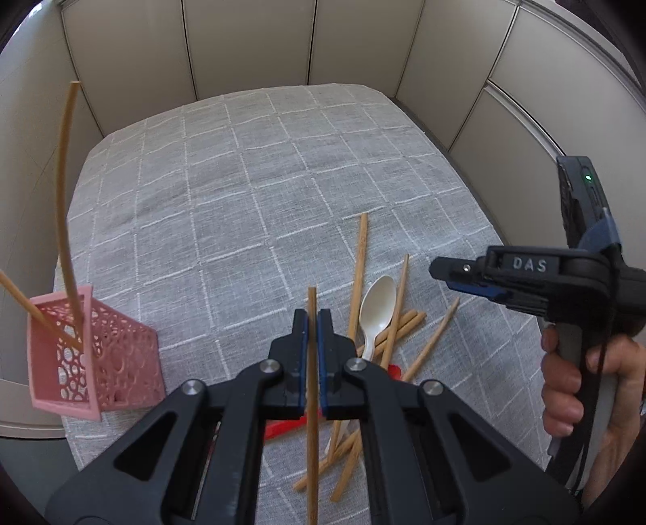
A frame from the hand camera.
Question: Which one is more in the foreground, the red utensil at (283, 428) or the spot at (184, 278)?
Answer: red utensil at (283, 428)

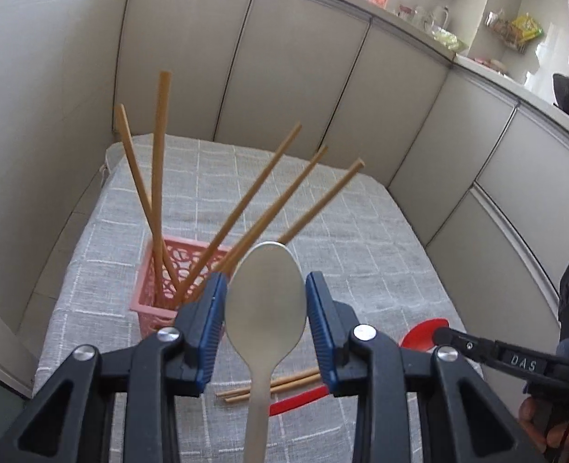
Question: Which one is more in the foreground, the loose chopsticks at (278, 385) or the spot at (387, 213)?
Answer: loose chopsticks at (278, 385)

